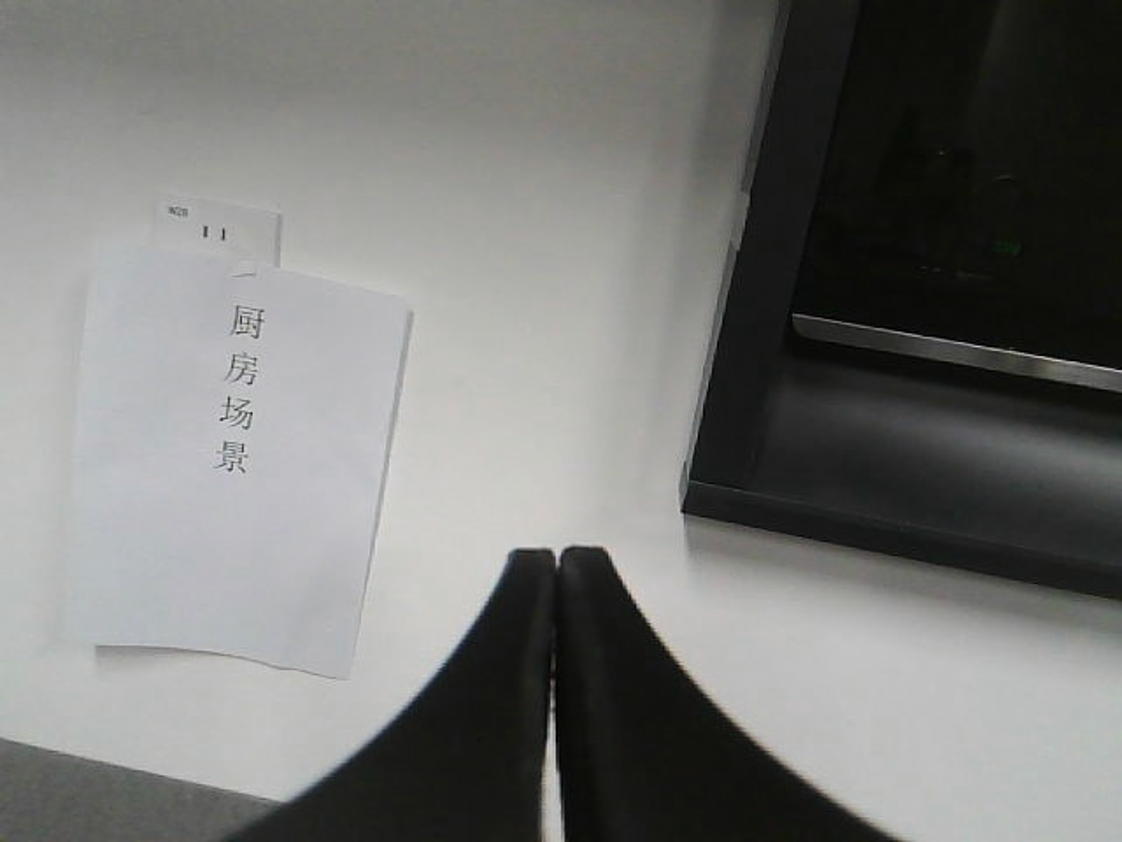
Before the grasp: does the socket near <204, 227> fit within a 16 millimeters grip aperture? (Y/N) N
